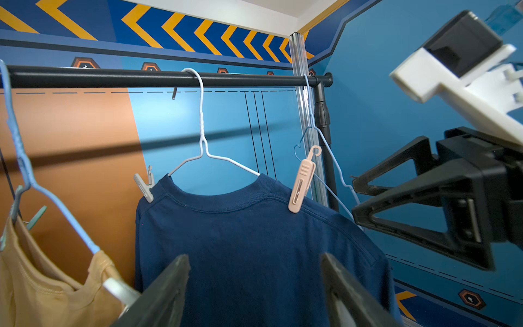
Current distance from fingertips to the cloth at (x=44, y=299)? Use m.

around 0.24 meters

